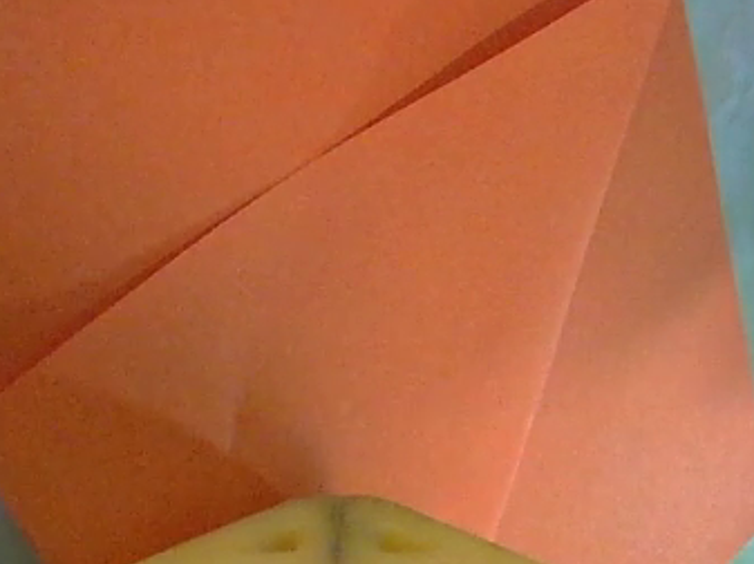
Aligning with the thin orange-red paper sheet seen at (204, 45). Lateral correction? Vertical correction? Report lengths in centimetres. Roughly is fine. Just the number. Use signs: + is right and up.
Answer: (-1, 5)
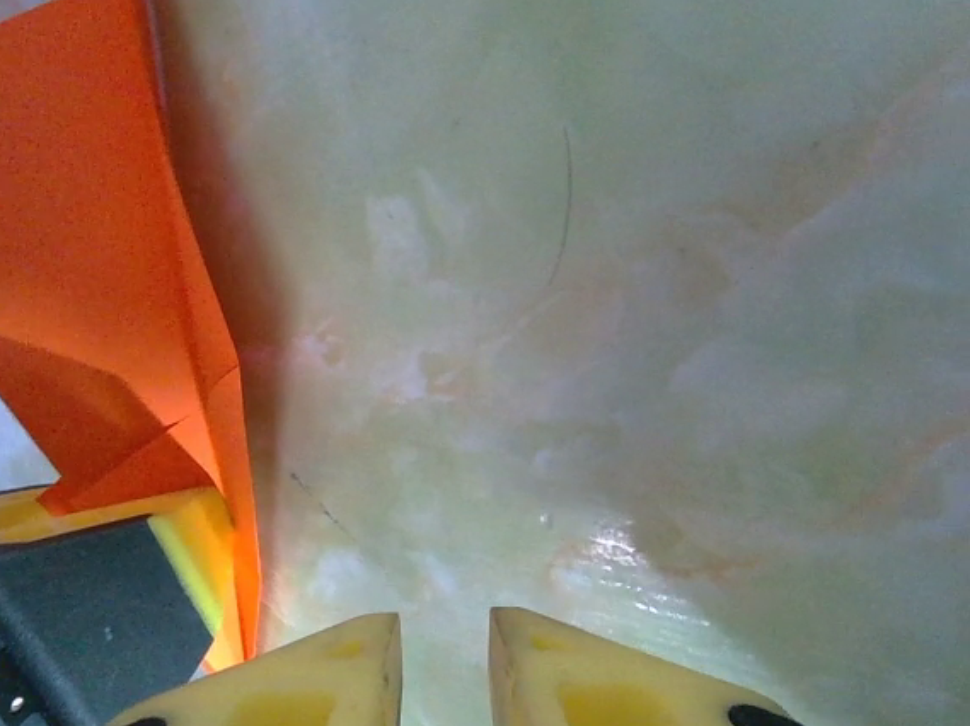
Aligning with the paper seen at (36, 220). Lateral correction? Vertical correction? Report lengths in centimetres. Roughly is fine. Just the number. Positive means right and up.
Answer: (-10, 4)
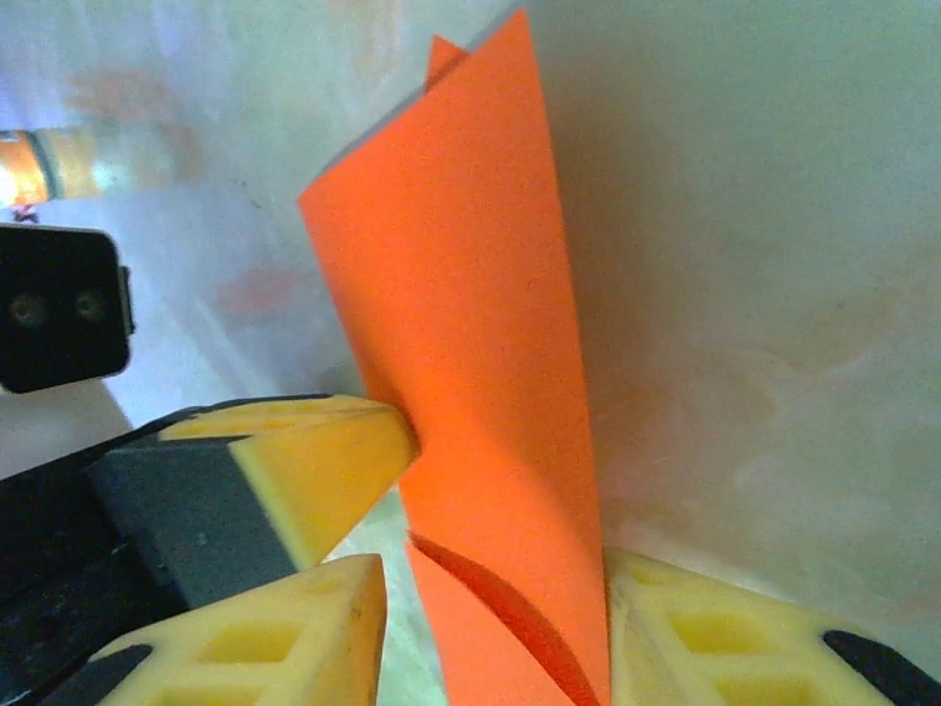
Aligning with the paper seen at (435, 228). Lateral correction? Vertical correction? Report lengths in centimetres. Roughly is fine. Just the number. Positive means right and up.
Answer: (-1, 5)
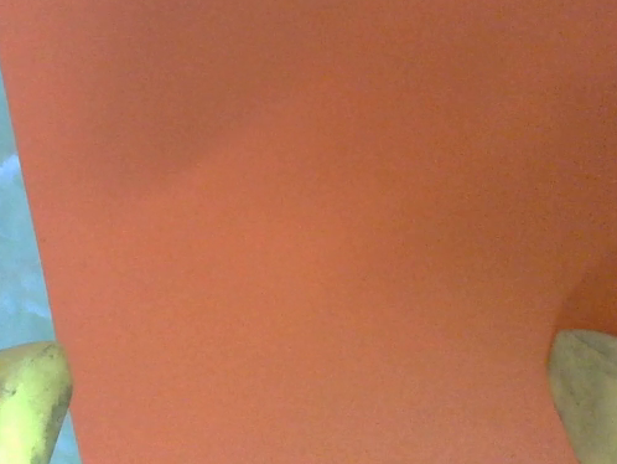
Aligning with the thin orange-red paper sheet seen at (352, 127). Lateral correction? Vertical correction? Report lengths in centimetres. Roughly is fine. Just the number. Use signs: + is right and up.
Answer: (1, 4)
